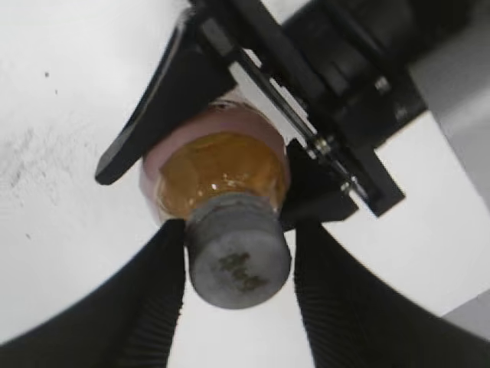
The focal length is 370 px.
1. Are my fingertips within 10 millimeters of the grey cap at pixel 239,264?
no
